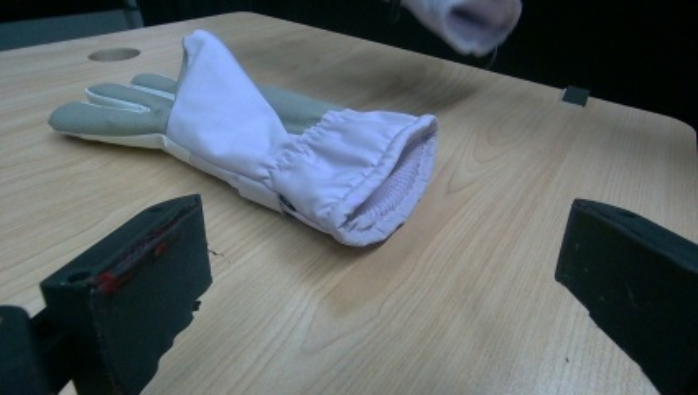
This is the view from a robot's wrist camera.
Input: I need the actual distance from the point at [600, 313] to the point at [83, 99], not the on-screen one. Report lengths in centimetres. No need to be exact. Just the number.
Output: 37
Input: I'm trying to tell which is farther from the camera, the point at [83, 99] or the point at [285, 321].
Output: point at [83, 99]
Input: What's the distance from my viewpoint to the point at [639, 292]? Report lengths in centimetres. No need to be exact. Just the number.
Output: 7
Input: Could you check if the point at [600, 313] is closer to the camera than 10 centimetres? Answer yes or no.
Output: Yes.
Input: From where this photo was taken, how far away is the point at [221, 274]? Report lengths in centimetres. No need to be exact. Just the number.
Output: 16
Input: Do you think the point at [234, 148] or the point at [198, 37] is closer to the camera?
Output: point at [234, 148]
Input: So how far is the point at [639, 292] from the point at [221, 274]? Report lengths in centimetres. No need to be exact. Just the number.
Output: 15
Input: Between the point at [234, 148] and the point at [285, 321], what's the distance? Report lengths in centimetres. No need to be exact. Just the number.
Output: 10
